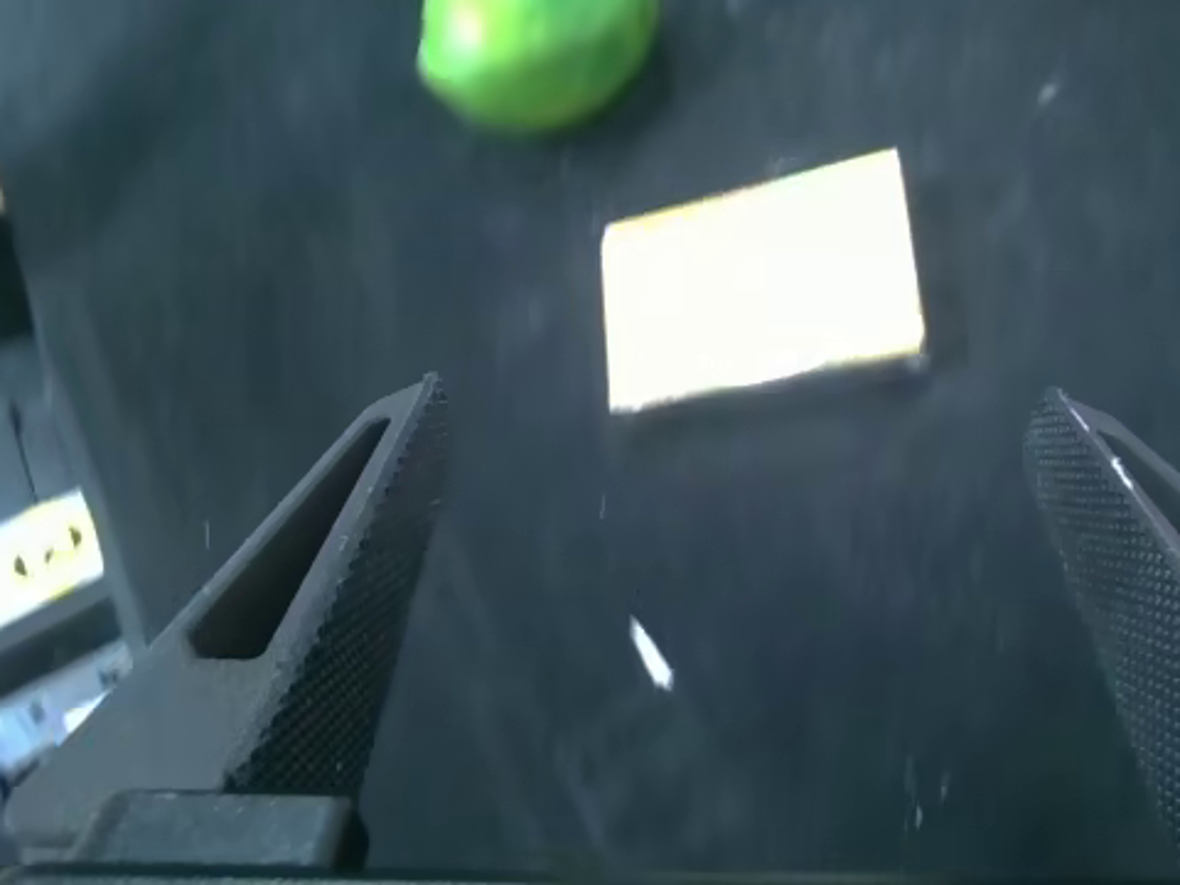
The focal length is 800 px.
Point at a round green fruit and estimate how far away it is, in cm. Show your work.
Position in the image: (527, 62)
Opposite edges: (419, 66), (640, 66)
Span in pixels = 640 - 419 = 221 px
Actual span ≈ 7.8 cm
Distance from the camera = focal length * actual span / span in pixels = 800 * 7.8 / 221 = 28.2 cm
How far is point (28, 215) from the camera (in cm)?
43.6
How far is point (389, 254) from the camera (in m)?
0.32
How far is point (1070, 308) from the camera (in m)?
0.22
